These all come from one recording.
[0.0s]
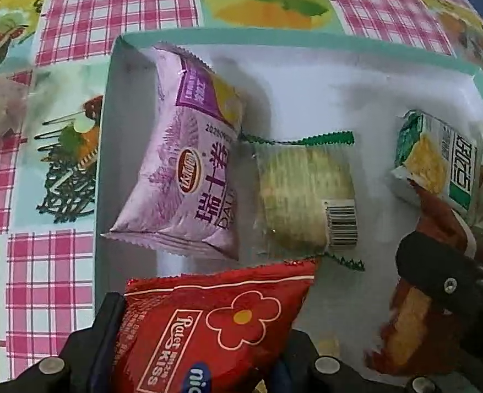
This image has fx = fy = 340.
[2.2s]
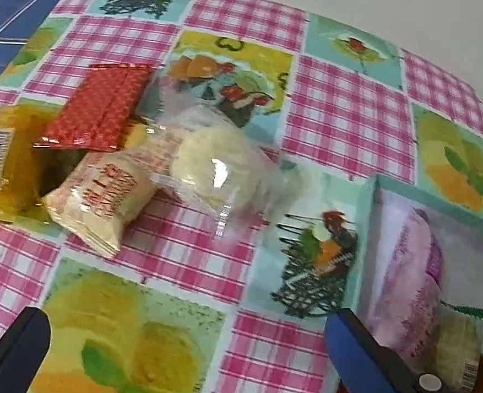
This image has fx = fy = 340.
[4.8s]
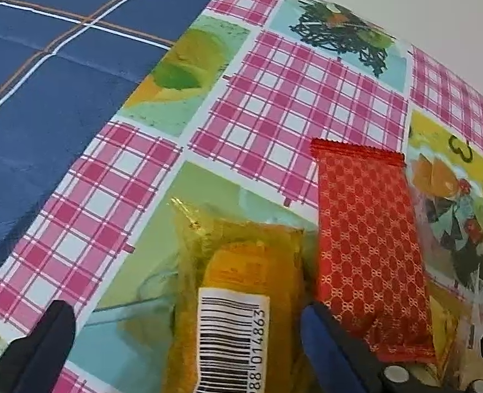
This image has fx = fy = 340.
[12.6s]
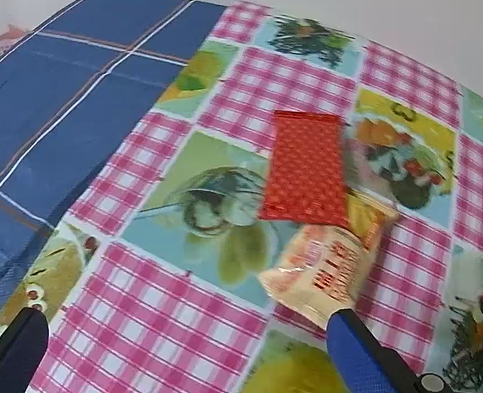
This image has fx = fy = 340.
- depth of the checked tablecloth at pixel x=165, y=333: 198 millimetres
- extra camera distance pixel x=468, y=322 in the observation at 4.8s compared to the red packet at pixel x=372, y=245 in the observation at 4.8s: 22 millimetres
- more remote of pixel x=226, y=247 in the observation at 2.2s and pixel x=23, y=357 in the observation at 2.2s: pixel x=226, y=247 in the observation at 2.2s
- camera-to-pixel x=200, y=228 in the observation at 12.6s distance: 240 millimetres
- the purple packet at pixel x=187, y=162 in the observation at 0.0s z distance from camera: 134 millimetres
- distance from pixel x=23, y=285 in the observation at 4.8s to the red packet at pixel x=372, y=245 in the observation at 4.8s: 159 millimetres
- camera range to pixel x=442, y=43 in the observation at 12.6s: 317 millimetres
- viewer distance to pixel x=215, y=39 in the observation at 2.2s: 310 millimetres
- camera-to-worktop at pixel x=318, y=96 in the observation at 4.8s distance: 214 millimetres
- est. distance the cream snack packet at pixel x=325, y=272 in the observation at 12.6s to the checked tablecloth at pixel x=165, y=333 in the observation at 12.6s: 106 millimetres
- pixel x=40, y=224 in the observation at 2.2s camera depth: 204 millimetres
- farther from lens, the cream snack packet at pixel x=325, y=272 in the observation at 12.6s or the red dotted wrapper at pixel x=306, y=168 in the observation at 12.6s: the red dotted wrapper
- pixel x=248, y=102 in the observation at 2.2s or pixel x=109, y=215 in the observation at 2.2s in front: pixel x=109, y=215 in the observation at 2.2s
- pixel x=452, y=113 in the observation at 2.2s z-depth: 319 millimetres
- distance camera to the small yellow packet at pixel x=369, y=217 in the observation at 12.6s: 222 millimetres
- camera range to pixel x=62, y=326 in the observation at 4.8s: 84 millimetres
